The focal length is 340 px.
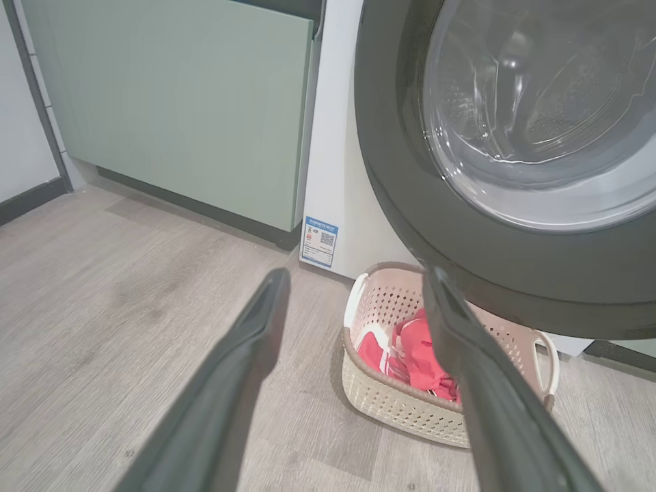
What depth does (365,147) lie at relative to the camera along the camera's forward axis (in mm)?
506

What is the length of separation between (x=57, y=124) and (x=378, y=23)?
0.76 metres

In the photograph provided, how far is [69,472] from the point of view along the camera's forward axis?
43.1cm

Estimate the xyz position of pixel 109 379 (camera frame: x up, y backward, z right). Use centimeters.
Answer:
(-20.7, -53.6, -33.6)

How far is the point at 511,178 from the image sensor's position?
489 mm

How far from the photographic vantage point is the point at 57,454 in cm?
44.5

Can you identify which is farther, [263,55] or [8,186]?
[8,186]

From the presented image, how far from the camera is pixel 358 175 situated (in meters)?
0.57

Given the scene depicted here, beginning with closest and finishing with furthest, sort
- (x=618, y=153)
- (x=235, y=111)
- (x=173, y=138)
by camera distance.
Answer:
(x=618, y=153), (x=235, y=111), (x=173, y=138)

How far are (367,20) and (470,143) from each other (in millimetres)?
224

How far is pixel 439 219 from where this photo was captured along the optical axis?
48.1 cm

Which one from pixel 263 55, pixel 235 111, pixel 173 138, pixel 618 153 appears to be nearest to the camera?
pixel 618 153

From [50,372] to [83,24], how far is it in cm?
58.7

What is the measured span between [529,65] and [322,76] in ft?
0.94

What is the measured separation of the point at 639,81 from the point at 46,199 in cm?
115.9

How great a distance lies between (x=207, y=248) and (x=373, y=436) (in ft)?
1.77

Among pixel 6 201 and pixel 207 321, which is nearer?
pixel 207 321

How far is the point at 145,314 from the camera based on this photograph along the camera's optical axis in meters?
0.64

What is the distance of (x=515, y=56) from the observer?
0.42 m

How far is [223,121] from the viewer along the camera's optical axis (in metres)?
0.63

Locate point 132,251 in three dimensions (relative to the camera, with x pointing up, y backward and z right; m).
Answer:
(-0.013, -0.764, -0.419)

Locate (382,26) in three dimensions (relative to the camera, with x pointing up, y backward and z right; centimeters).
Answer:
(26.8, -40.8, 6.6)

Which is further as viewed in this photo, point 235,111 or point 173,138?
point 173,138
